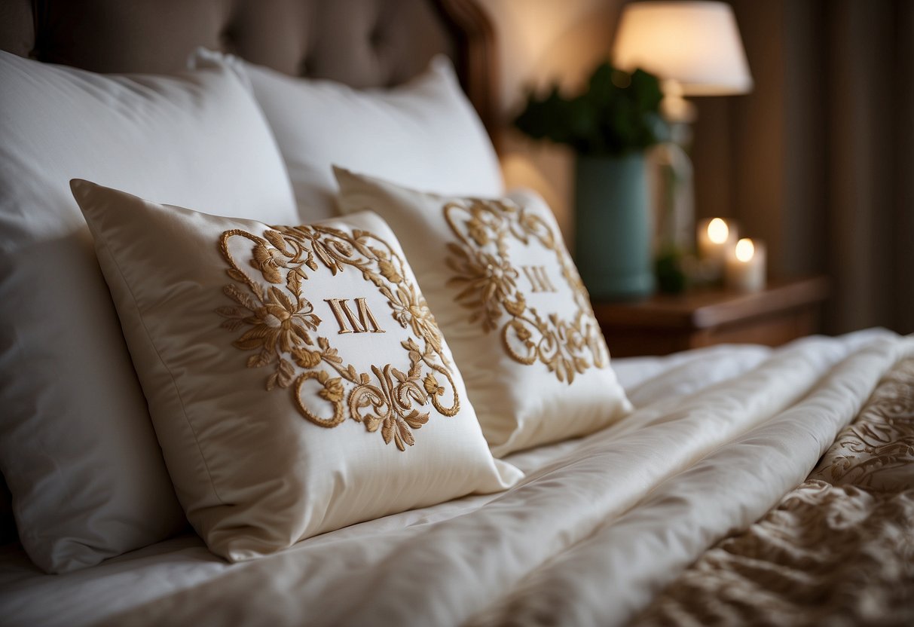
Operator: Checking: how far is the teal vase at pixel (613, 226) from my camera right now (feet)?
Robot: 7.5 feet
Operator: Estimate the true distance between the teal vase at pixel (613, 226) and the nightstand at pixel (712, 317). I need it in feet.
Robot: 0.9 feet
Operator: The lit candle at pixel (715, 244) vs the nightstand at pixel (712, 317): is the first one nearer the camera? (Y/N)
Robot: N
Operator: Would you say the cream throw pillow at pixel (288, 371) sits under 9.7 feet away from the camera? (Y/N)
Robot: Y
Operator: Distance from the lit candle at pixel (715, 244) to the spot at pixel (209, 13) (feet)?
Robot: 4.1 feet
